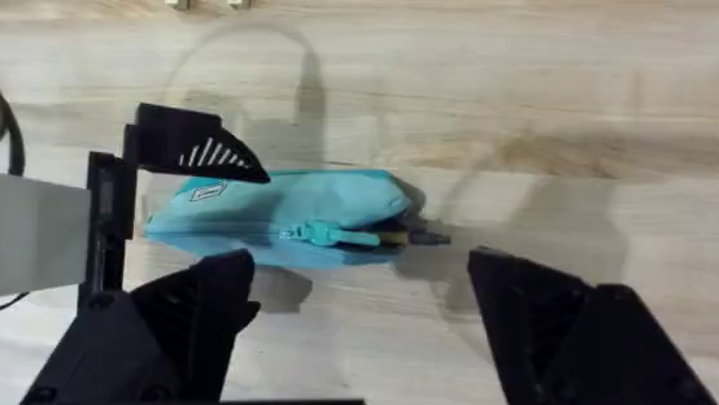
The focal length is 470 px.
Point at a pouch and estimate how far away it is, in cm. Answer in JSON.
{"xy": [287, 213], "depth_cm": 37.7}
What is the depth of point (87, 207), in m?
0.275
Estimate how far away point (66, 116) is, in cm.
52.3
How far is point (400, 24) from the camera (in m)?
0.422
